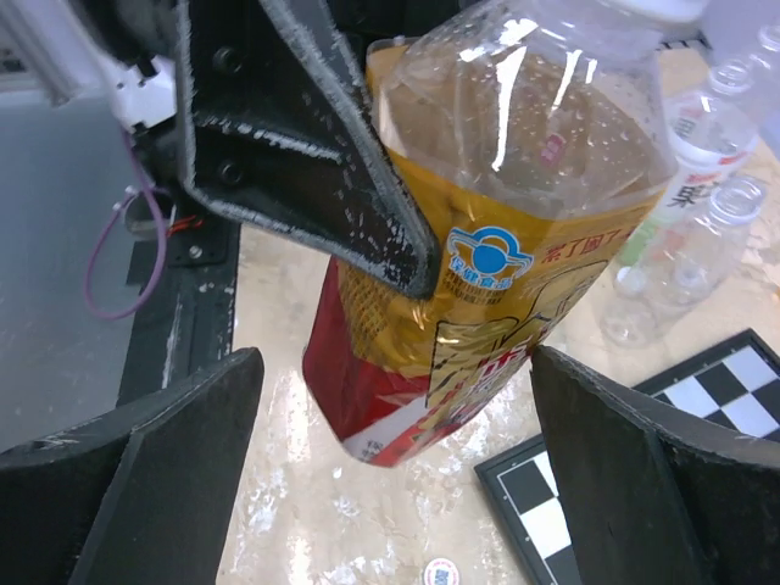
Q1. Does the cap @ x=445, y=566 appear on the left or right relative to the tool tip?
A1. right

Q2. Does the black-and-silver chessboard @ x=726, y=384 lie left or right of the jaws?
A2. right

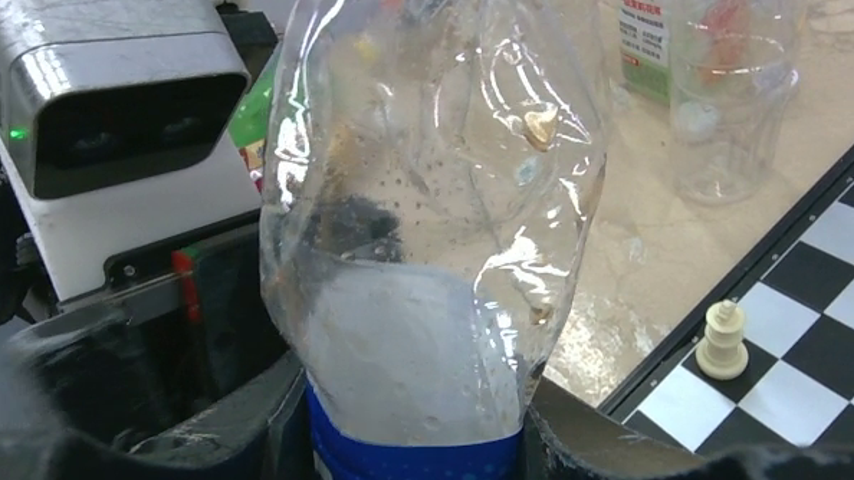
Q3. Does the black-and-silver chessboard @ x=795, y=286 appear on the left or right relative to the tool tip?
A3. right

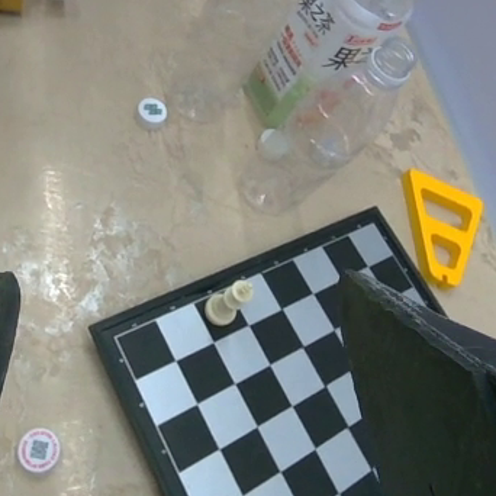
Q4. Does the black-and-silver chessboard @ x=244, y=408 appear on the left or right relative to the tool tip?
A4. right

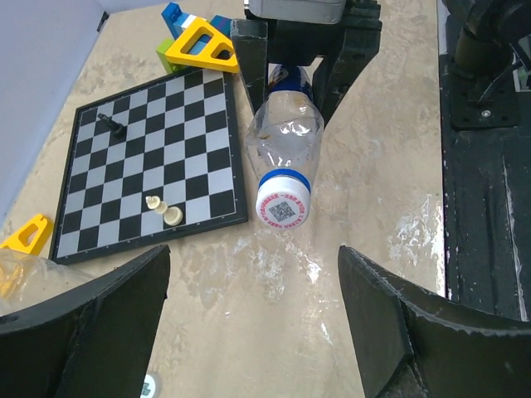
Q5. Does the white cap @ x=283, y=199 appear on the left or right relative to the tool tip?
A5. right

